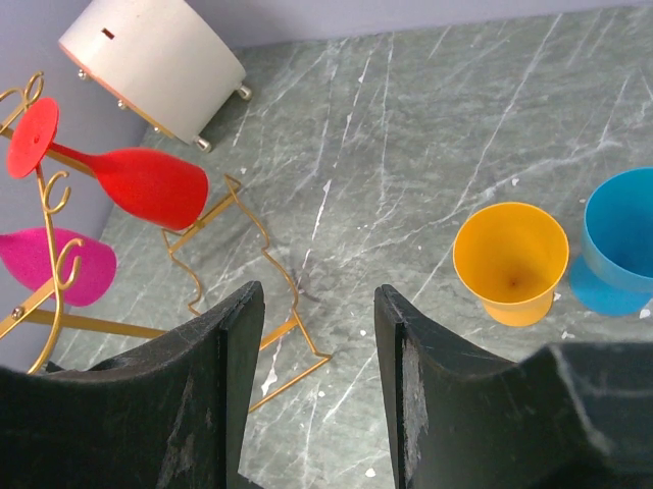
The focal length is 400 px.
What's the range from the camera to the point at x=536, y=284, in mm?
420
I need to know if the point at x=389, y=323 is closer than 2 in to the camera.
no
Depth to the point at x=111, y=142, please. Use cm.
85.2
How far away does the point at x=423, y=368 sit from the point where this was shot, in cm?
7.2
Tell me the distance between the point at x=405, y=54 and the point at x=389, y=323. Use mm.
616
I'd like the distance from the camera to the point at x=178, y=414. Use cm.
6.9
